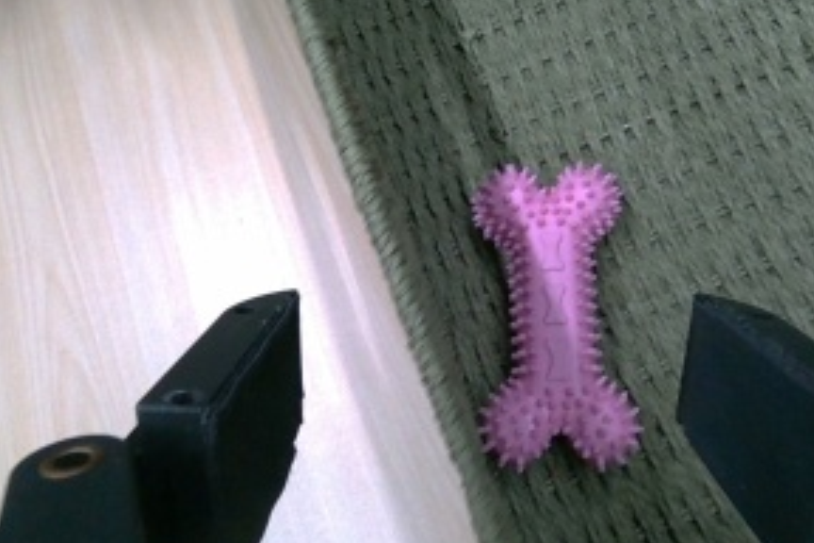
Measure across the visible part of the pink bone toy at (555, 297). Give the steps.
Physical size ≈ 9.5 cm
Opposite edges: (551, 186), (561, 435)
Size in the image = √((561 − 551)² + (435 − 186)²) = 249 px
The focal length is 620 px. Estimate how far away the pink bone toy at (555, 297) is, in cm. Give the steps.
Depth = focal length × physical size / size in the image = 620 × 9.5 / 249 = 23.7 cm
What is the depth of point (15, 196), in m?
0.318
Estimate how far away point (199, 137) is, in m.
0.310
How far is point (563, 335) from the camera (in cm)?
22.7
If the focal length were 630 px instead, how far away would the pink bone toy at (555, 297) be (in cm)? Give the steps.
Depth = focal length × physical size / size in the image = 630 × 9.5 / 249 = 24.0 cm
